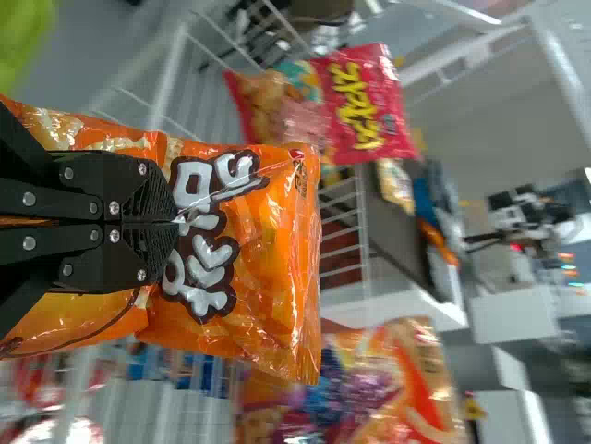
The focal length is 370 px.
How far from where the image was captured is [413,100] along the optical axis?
5.902 ft

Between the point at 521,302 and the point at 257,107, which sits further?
the point at 521,302

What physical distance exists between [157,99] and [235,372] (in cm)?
30.3

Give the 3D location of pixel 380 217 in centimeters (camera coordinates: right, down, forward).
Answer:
(27.9, -0.7, 125.2)

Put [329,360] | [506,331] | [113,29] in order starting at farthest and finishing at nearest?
1. [506,331]
2. [113,29]
3. [329,360]

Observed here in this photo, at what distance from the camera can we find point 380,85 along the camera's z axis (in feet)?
1.633

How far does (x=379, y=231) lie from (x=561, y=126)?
1.272 metres

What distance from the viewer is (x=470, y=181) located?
7.095 feet

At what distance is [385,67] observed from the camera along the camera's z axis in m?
0.514

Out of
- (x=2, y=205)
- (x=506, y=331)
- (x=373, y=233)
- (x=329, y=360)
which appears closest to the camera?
(x=2, y=205)

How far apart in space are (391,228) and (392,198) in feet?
0.366

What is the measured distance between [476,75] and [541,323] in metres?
3.480

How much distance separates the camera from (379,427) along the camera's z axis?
1.017ft

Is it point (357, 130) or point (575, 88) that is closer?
point (575, 88)

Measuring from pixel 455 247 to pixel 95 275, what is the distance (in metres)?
1.647

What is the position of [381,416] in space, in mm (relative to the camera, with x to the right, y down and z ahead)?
(71, 171, 314)

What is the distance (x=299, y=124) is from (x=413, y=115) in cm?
156.7

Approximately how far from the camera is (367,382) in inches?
13.01

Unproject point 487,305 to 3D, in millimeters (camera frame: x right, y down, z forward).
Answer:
(2278, 1045, 4395)

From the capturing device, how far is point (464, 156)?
6.631 feet

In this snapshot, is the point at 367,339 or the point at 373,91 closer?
the point at 367,339

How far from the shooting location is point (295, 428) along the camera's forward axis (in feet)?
1.040

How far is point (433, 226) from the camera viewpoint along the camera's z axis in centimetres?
154.9
